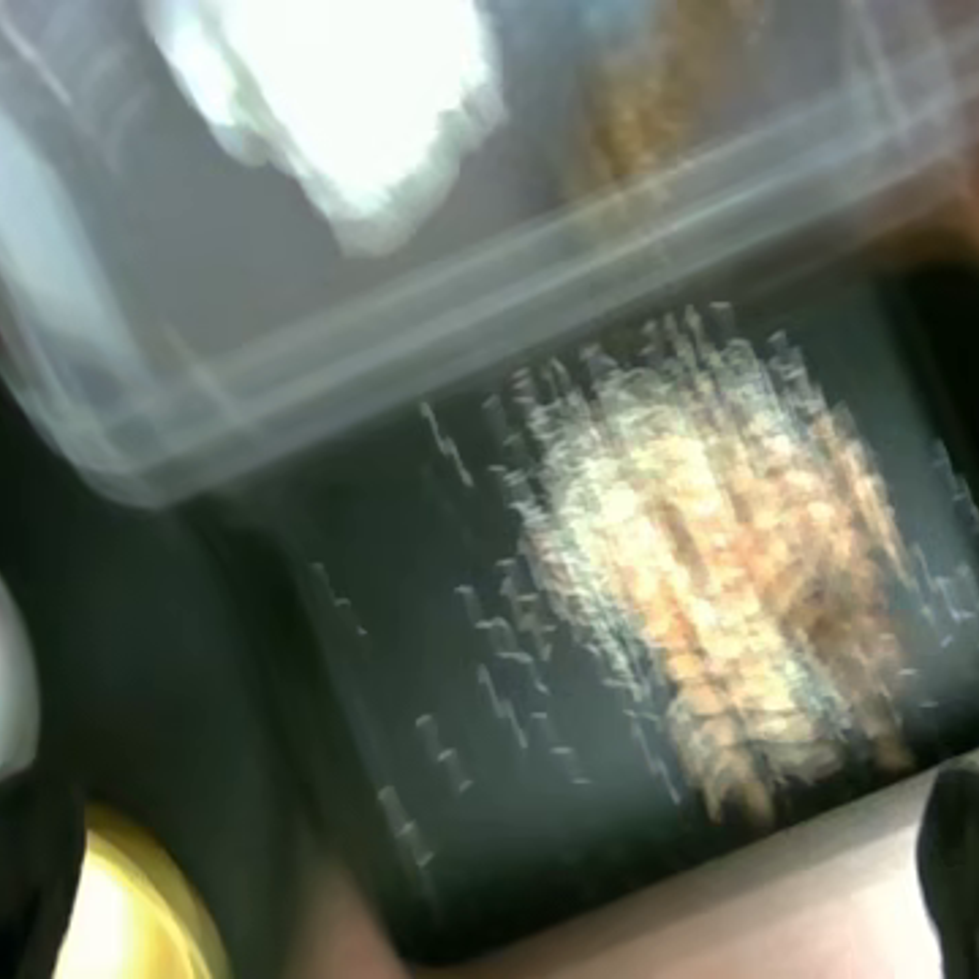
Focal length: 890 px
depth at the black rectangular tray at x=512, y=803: 323 millimeters
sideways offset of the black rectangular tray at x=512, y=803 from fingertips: right by 5 millimeters
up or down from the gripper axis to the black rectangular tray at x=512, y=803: down
